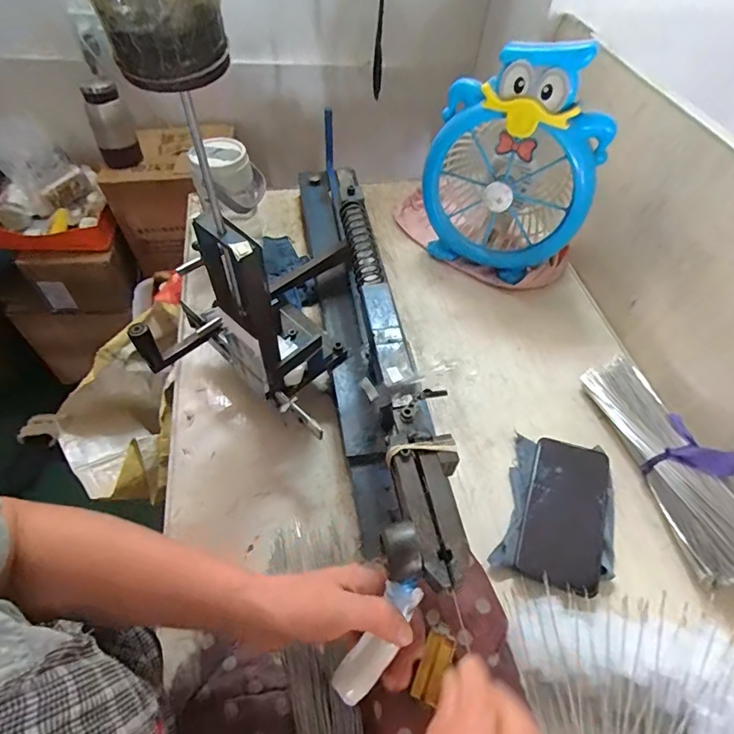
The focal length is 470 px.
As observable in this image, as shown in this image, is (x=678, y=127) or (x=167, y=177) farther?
(x=167, y=177)

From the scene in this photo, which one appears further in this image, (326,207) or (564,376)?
(326,207)

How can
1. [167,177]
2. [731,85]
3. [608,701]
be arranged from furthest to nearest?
[167,177] > [731,85] > [608,701]

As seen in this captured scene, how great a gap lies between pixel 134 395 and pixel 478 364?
0.519 metres

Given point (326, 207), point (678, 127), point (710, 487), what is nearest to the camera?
point (710, 487)

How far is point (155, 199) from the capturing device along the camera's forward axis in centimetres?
105.3

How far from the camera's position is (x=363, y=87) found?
1056 mm

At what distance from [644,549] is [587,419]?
15.6 cm

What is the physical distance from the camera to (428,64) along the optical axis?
104.1cm

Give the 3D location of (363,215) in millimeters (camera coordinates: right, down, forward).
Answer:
(-5, -181, 555)

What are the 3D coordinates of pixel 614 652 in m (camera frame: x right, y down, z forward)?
(0.205, 0.236, 0.386)

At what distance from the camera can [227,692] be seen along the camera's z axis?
1.300 feet

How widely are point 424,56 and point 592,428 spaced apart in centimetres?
89.6

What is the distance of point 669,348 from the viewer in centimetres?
59.7

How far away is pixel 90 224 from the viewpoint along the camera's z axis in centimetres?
107.7

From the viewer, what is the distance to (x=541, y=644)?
0.398 metres

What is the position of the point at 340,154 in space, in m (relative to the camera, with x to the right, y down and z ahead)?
(-0.066, -0.520, 1.141)

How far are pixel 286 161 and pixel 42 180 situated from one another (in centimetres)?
59.5

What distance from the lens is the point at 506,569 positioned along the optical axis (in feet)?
1.531

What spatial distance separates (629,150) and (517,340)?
0.952 ft

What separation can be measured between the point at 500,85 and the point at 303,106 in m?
0.656

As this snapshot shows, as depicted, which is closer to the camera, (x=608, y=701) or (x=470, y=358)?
(x=608, y=701)

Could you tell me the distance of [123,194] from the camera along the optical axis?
3.362ft
